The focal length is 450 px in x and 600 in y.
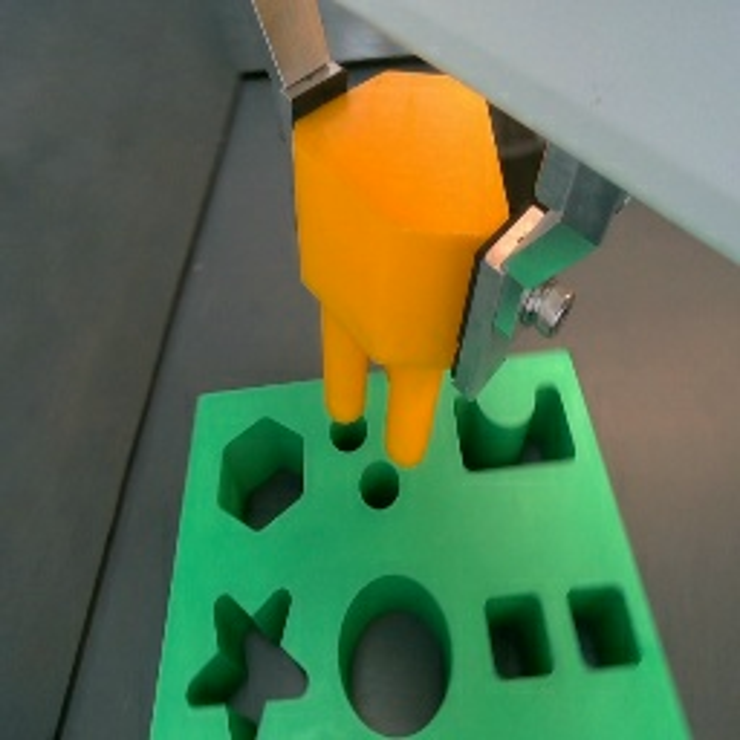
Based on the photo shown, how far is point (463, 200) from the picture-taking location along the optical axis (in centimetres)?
11.8

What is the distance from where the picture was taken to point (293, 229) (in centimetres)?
42.0

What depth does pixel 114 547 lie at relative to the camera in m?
0.295

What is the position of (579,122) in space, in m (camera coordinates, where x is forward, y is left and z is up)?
(0.064, -0.031, 0.027)

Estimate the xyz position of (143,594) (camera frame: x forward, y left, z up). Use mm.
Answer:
(280, 136, -103)

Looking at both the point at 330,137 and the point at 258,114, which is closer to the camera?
the point at 330,137

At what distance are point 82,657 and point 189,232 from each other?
269mm

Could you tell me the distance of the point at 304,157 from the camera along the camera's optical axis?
0.128 meters

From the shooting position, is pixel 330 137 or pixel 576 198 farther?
pixel 330 137

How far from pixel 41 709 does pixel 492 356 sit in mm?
279

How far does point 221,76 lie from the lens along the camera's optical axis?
515 millimetres

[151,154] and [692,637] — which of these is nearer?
[692,637]

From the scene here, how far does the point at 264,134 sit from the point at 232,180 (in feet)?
0.213

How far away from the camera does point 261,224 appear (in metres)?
0.429

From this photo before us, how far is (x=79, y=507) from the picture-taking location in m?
0.285

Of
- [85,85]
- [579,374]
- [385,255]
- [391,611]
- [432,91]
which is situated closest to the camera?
[385,255]

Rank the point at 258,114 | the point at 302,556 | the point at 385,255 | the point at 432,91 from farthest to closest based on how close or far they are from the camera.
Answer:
the point at 258,114, the point at 302,556, the point at 432,91, the point at 385,255

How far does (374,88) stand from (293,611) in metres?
0.177

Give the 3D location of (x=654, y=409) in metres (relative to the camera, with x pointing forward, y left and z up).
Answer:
(0.307, -0.201, -0.019)

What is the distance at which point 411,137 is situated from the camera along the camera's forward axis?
13.3 centimetres

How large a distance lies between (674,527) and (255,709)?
0.846ft

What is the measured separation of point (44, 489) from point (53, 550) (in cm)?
2.8

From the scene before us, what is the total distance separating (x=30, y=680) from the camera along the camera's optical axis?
0.244 m
